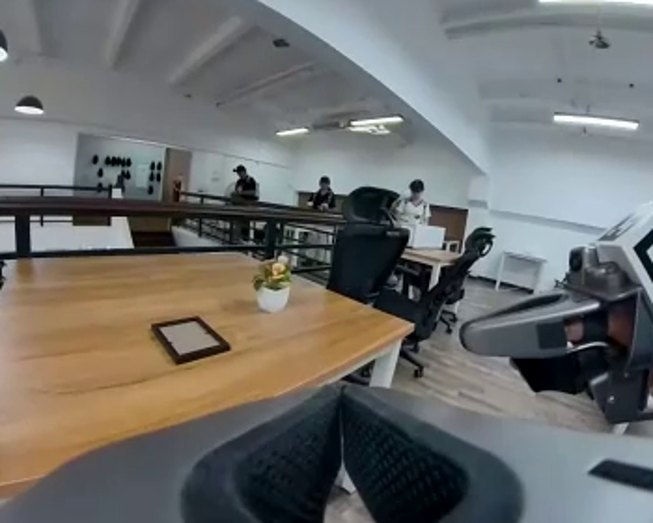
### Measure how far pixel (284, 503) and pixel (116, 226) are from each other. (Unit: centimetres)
approx. 592.5 cm

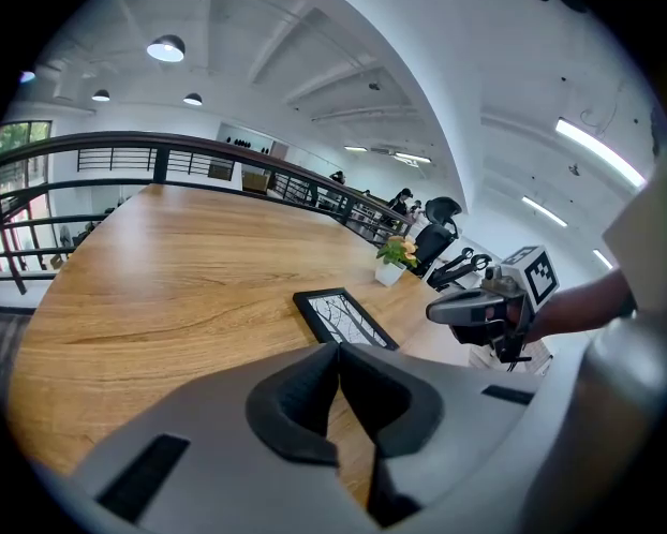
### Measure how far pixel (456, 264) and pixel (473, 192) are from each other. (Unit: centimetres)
approx. 289.7 cm

